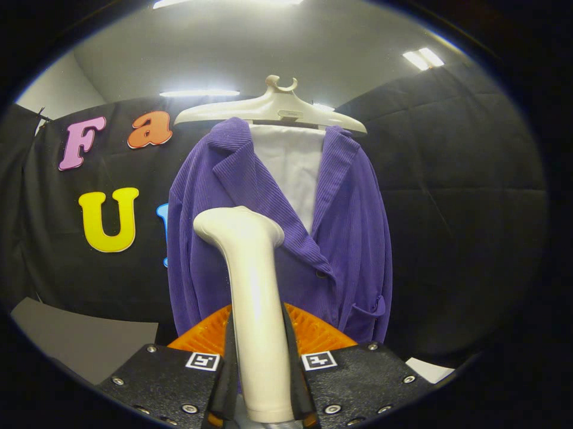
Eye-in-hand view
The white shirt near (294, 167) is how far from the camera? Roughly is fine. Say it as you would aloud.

Thirty centimetres

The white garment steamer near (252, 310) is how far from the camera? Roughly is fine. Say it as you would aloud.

Eleven centimetres

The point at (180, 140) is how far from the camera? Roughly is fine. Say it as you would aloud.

Seventy-three centimetres

